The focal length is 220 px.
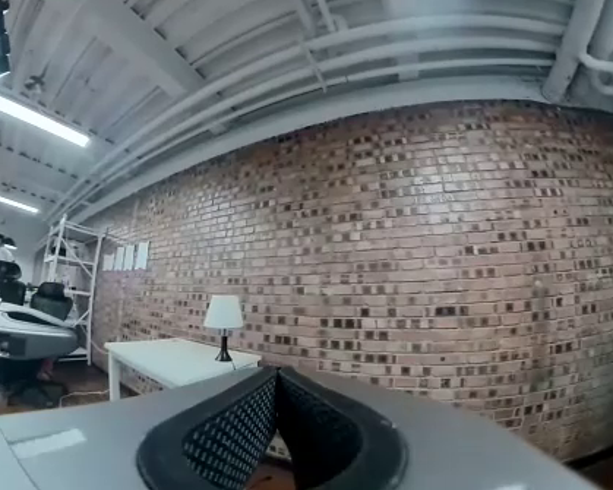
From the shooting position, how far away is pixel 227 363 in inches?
40.14

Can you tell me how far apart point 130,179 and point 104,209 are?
86.5 centimetres

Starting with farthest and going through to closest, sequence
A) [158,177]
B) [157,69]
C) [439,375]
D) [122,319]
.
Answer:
[158,177] > [122,319] > [157,69] > [439,375]

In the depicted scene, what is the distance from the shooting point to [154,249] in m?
1.86

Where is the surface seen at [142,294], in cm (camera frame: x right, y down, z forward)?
(-159.8, 47.6, 177.5)

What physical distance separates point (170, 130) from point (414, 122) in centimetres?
194.5

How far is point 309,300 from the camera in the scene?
1.25 m

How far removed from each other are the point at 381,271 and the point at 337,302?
29.0 cm

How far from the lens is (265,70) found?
153.5 cm

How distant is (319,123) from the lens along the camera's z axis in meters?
1.56

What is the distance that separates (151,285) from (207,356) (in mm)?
1139

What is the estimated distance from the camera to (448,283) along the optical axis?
103.8 centimetres

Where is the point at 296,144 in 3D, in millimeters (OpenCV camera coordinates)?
(-65, -756, 1583)

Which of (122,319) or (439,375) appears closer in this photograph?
(439,375)

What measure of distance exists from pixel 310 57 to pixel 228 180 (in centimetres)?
108.9

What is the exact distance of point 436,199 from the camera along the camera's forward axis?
1160mm

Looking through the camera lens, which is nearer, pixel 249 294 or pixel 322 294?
pixel 322 294

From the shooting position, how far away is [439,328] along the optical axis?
3.268ft

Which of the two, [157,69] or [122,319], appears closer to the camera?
[157,69]

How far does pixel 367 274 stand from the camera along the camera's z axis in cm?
118.5

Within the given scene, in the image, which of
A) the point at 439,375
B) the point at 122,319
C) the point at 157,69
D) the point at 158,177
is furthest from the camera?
the point at 158,177

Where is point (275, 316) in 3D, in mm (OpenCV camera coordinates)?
(-183, 438, 1291)

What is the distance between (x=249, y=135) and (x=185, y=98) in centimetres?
60.7
